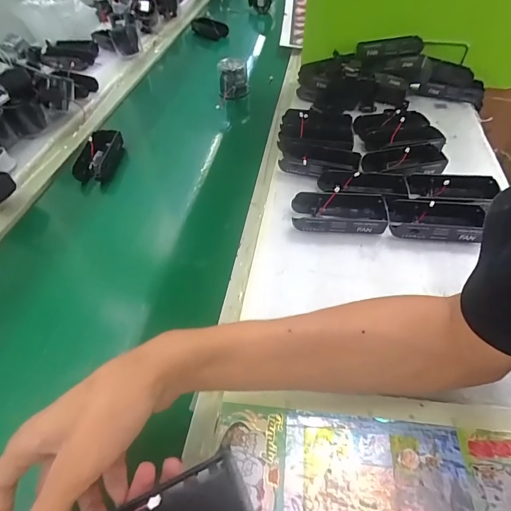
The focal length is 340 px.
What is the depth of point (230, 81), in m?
0.638
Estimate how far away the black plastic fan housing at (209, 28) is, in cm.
92.3
